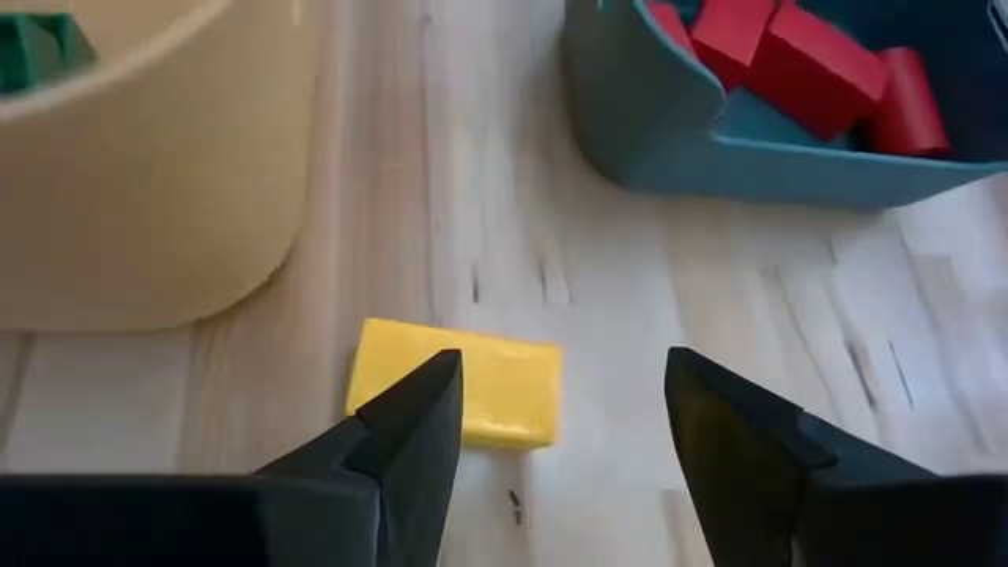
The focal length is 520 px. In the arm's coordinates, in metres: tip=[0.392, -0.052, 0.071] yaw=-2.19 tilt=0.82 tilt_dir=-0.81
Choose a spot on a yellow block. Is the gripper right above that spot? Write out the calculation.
Yellow block: pixel (512, 391)
Where the gripper would land: (517, 416)
Error right in the image: about -0.002 m
Error up in the image: about 0.007 m
Image right, in the arm's axes = (cos(yaw), sin(yaw)) = (cos(-2.19), sin(-2.19)) = (-0.580, -0.814)
Image up, in the arm's axes = (-sin(yaw), cos(yaw)) = (0.814, -0.580)
Move = error right * image right + error up * image up = -0.002 * (-0.580, -0.814) + 0.007 * (0.814, -0.580) = (0.007, -0.002) m
Target = tip + move = (0.392, -0.052) + (0.007, -0.002) = (0.399, -0.054) m
Length of the move = sqrt(0.007^2 + (-0.002)^2) = 0.007 m
Lined up (within 0.02 m)? 0.007 < 0.02, so yes
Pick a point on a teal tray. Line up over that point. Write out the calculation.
Teal tray: pixel (756, 158)
Where the gripper would land: (517, 416)
Error right in the image: about 0.084 m
Error up in the image: about 0.092 m
Image right, in the arm's axes = (cos(yaw), sin(yaw)) = (cos(-2.19), sin(-2.19)) = (-0.580, -0.814)
Image up, in the arm's axes = (-sin(yaw), cos(yaw)) = (0.814, -0.580)
Move = error right * image right + error up * image up = 0.084 * (-0.580, -0.814) + 0.092 * (0.814, -0.580) = (0.026, -0.122) m
Target = tip + move = (0.392, -0.052) + (0.026, -0.122) = (0.418, -0.174) m
Length of the move = sqrt(0.026^2 + (-0.122)^2) = 0.125 m
Already lined up (within 0.02 m)? 0.125 >= 0.02, so no
